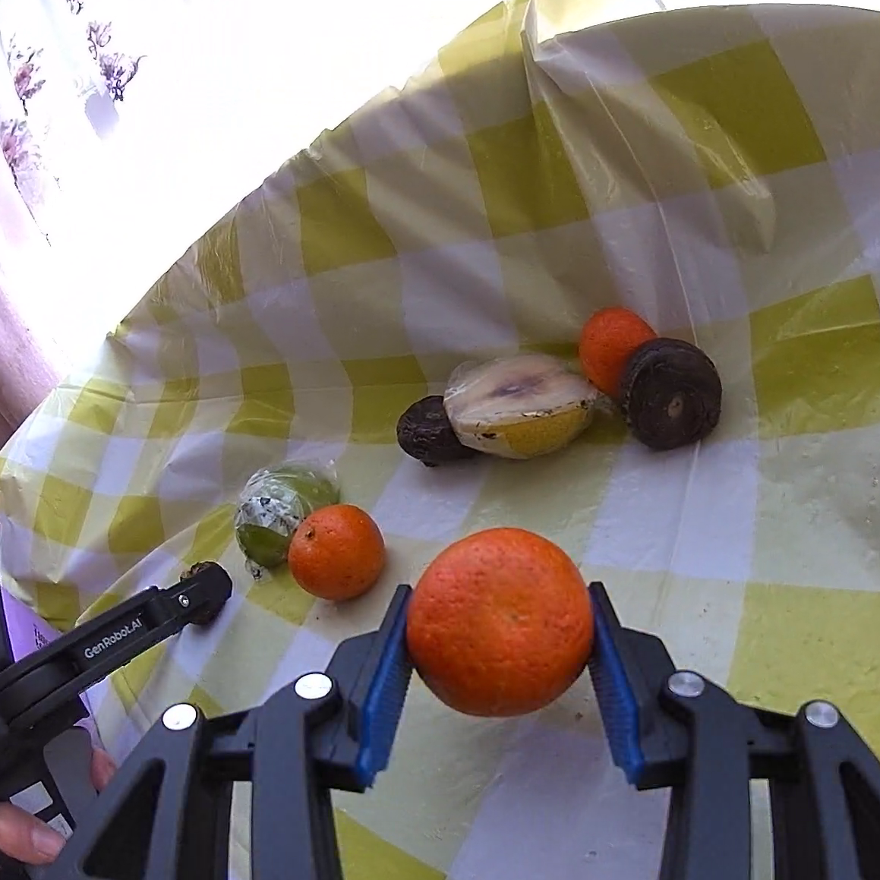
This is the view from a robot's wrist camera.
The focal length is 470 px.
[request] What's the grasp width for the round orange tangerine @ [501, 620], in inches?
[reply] 1.6 inches
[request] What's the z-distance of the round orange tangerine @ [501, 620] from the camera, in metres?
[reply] 0.091 metres
